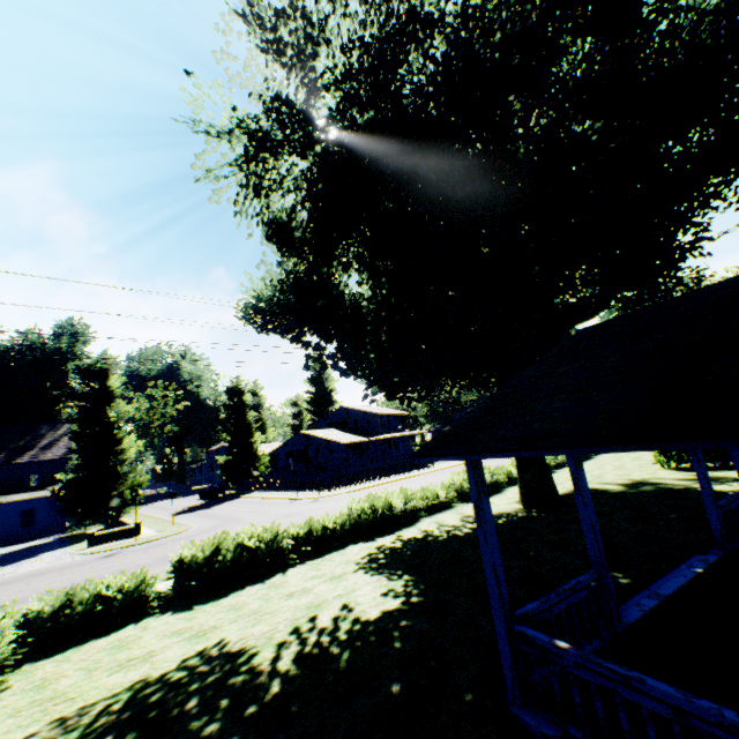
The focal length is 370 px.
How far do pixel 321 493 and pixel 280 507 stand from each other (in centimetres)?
519

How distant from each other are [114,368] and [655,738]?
41576 millimetres

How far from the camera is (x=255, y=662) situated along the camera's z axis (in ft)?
24.0

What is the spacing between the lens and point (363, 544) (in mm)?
14734

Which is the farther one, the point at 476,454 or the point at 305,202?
the point at 305,202

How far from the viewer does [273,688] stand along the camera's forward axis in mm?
6383

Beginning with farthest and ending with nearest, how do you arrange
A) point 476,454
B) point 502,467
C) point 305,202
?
point 502,467, point 305,202, point 476,454

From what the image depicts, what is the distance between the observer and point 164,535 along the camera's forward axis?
2325 centimetres

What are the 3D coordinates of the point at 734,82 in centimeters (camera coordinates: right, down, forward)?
(1256, -986, 1270)

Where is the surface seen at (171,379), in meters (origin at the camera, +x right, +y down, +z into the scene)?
(-39.66, 1.97, 74.00)

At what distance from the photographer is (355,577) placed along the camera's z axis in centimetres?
1114

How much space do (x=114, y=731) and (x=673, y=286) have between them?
26660 millimetres

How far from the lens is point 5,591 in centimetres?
1549

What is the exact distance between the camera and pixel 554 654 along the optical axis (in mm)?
6203

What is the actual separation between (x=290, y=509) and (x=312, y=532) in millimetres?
12867

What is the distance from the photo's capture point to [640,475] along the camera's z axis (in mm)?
20594

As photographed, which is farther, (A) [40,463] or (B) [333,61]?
(A) [40,463]

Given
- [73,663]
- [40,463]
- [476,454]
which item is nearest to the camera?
[476,454]

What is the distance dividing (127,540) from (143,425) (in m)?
62.0

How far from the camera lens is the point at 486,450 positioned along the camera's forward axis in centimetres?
450

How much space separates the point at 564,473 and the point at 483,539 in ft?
75.7

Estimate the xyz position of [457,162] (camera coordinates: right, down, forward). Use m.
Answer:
(3.27, -7.68, 13.69)

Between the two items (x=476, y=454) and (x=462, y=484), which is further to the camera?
(x=462, y=484)
